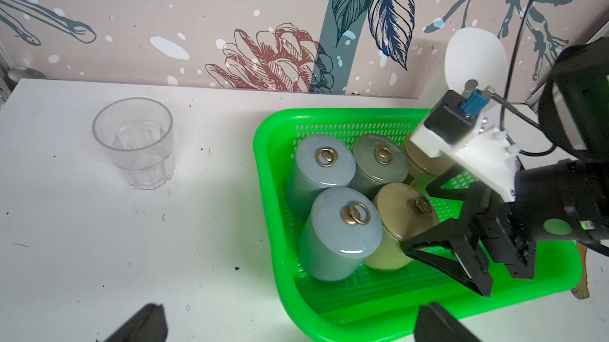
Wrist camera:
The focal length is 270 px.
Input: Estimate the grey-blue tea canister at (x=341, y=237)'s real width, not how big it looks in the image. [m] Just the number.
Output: 0.071
